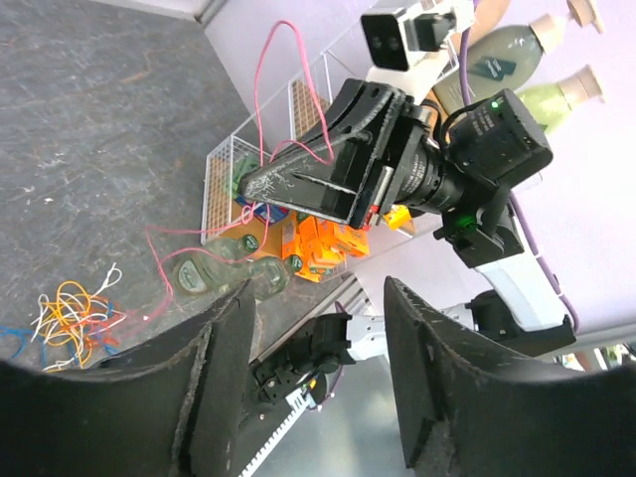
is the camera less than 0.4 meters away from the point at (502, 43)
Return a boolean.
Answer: false
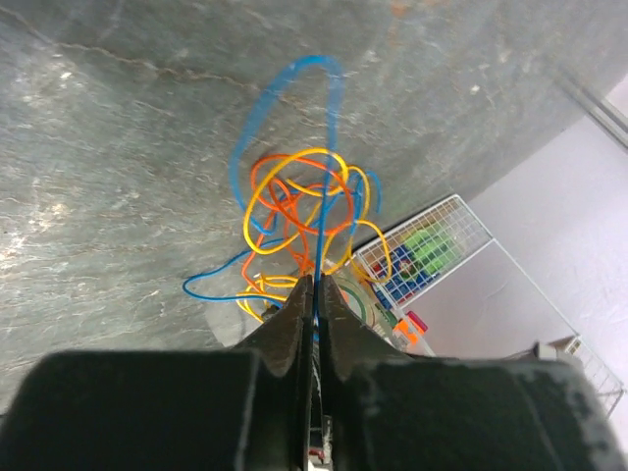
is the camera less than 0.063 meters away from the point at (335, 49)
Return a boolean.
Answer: false
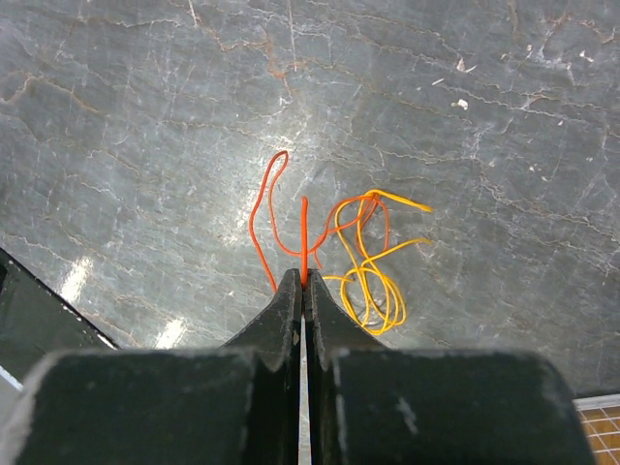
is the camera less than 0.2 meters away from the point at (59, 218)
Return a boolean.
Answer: false
